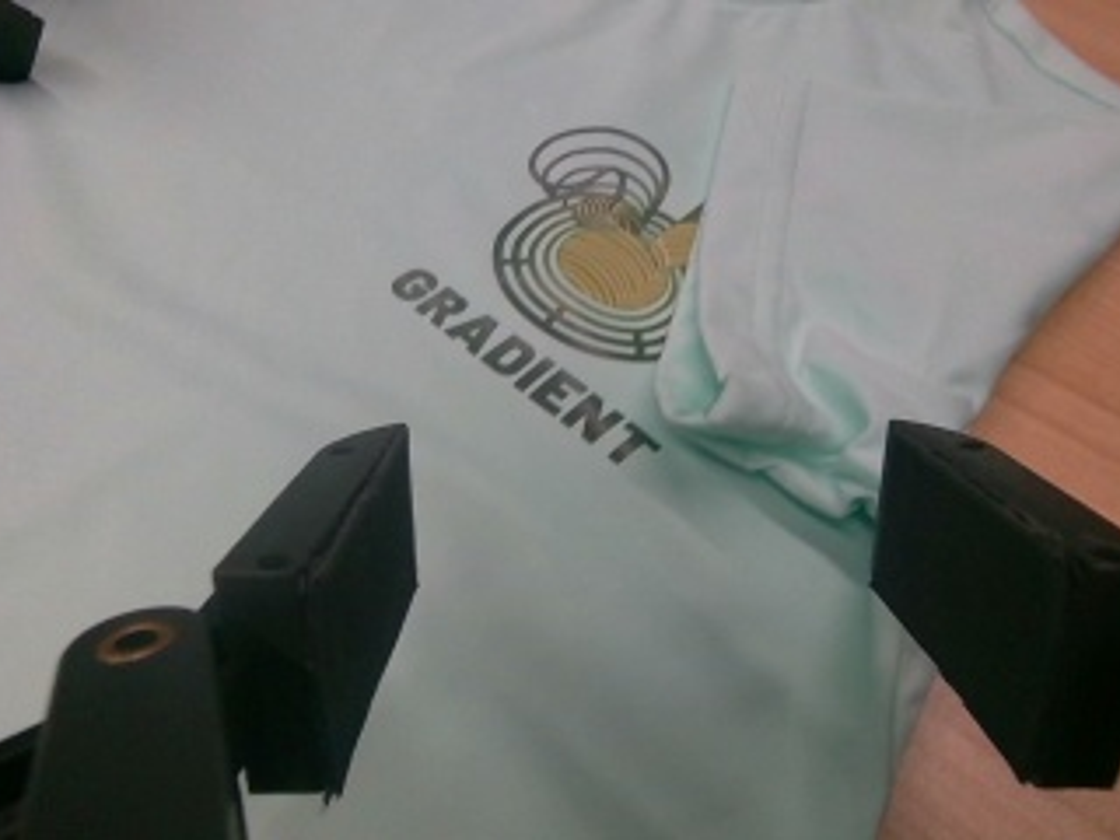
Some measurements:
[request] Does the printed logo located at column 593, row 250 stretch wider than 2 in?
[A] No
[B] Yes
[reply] A
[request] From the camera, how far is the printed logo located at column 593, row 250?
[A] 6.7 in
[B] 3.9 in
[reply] A
